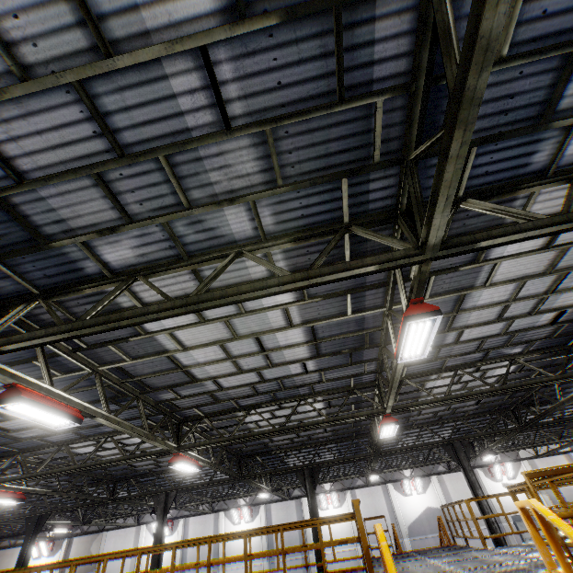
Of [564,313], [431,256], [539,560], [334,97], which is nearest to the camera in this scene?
[334,97]

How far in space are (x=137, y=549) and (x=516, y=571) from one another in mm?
9051

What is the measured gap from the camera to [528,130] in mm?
4178

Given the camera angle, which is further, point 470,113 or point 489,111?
point 489,111

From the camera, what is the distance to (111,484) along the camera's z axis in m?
18.2

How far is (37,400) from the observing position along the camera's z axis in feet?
18.5

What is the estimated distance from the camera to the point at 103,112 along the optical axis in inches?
135

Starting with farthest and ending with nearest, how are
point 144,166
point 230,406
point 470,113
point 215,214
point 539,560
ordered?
point 230,406
point 539,560
point 215,214
point 144,166
point 470,113

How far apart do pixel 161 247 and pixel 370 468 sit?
76.1ft

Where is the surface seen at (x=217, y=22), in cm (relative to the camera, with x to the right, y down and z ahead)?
(-70, -267, 297)

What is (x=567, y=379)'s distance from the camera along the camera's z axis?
9.66 m

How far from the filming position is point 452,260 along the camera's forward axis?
623 centimetres

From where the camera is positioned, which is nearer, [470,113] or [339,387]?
[470,113]

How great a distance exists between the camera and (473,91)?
8.75 ft

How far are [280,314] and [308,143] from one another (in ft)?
12.9

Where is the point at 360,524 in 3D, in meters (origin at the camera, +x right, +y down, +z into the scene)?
(1.14, 3.63, 4.50)

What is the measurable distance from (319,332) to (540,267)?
5.31 meters

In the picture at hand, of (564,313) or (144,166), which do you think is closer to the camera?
(144,166)

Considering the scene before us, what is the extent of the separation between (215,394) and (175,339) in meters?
3.71

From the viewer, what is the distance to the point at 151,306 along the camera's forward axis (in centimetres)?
460

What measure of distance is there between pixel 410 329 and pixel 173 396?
7942 mm

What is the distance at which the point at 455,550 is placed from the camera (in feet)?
34.3

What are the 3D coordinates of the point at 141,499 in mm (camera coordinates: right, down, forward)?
(-11509, 16913, 23270)
